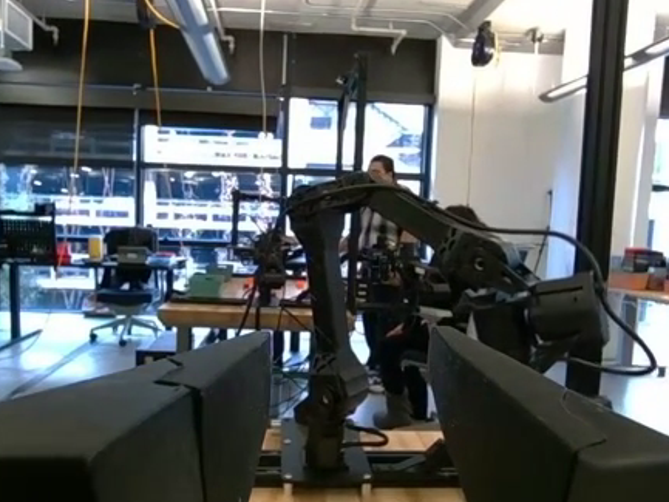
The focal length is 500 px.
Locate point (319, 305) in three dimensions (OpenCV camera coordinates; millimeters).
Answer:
(-23, 76, 699)

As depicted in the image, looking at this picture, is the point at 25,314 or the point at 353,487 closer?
the point at 353,487

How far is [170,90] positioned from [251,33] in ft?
3.026

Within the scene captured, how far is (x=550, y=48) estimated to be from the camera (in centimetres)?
479.5

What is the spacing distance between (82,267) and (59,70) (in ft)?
6.118

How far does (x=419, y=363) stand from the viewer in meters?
2.363

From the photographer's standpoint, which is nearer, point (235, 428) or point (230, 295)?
point (235, 428)

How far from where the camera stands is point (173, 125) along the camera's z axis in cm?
459.0

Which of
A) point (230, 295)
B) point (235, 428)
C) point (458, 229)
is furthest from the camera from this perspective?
point (230, 295)

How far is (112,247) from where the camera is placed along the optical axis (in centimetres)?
398.0

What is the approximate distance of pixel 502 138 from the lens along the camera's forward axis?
4.734 meters

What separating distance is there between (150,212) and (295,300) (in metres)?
3.013

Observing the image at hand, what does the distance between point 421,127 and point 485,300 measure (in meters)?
4.570

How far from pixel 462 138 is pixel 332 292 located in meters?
4.331

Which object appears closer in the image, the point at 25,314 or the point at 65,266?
the point at 65,266

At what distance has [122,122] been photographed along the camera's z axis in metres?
4.517

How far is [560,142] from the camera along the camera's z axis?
187.47 inches

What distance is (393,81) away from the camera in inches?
191.84

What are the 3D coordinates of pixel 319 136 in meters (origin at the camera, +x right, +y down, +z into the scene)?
(-0.156, -1.080, 4.768)

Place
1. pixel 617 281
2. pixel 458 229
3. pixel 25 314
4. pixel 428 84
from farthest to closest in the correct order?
pixel 428 84
pixel 25 314
pixel 617 281
pixel 458 229

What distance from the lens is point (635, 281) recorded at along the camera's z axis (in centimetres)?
375.5

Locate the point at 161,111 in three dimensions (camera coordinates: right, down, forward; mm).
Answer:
(-1610, -1288, 4570)

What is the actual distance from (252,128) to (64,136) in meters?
1.726
